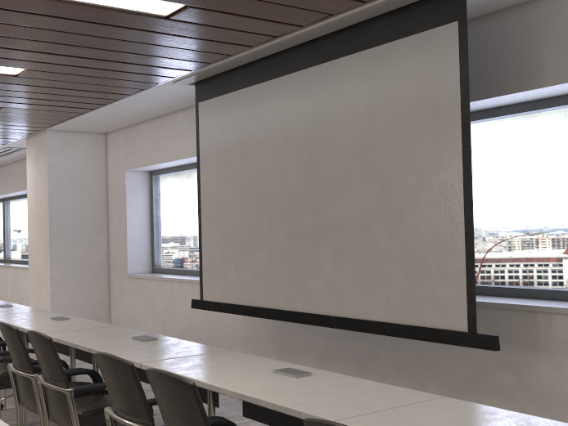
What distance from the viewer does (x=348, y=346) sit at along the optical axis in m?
6.31

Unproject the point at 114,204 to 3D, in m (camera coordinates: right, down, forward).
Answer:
(-2.40, -0.13, 10.13)

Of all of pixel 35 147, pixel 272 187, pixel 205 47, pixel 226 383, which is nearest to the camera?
pixel 226 383

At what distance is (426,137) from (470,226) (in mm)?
662

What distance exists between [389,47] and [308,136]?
3.35 feet

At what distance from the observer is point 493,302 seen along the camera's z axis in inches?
201

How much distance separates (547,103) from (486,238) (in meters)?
1.11

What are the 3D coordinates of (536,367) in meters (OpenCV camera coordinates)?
(1.66, 1.02, 4.87)

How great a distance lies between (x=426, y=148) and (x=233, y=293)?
2.54 metres

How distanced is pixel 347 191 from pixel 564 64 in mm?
1661

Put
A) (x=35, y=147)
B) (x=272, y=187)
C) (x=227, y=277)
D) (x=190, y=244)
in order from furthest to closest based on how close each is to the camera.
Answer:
(x=35, y=147), (x=190, y=244), (x=227, y=277), (x=272, y=187)

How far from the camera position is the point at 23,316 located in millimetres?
6092

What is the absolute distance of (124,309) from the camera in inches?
389

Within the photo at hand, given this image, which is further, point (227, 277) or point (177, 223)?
point (177, 223)

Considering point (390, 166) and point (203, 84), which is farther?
point (203, 84)

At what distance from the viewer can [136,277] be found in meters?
9.55

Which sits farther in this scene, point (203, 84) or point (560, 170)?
point (203, 84)

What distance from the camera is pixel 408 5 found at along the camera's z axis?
4887 mm

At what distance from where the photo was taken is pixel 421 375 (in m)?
5.65

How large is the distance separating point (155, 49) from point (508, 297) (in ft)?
10.5

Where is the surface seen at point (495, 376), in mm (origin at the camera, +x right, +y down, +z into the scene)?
(1465, 1137, 5120)

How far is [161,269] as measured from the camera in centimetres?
979

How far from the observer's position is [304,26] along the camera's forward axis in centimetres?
362
